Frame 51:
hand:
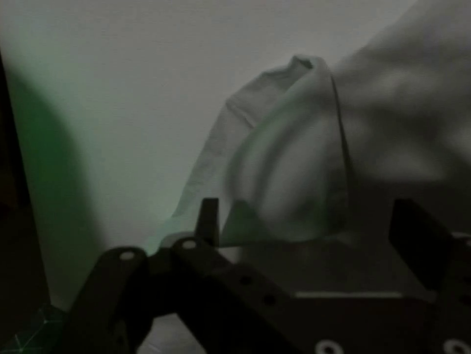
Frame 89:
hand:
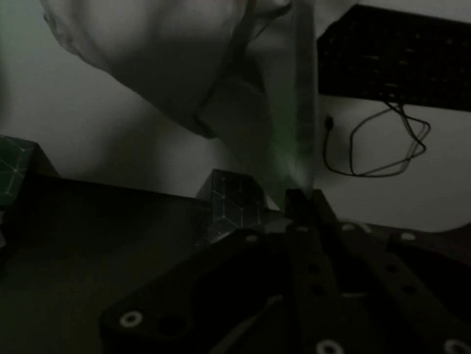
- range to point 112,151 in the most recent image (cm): 68.1
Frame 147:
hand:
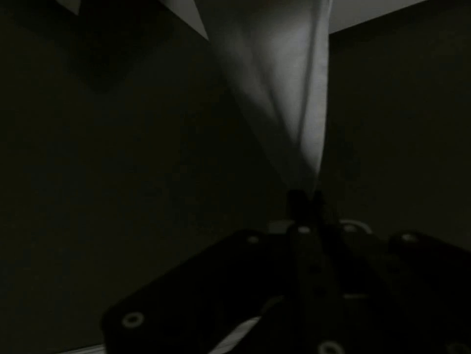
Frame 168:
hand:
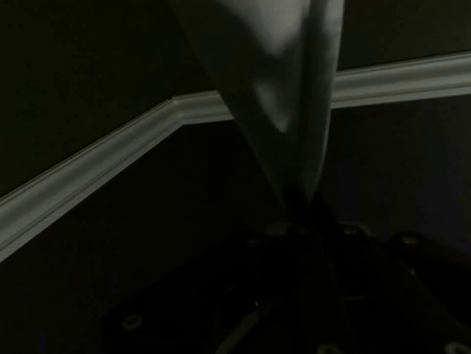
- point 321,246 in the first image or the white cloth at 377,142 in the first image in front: white cloth at 377,142 in the first image
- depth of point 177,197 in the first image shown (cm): 29.8
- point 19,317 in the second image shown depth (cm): 56.5
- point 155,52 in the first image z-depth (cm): 22.7
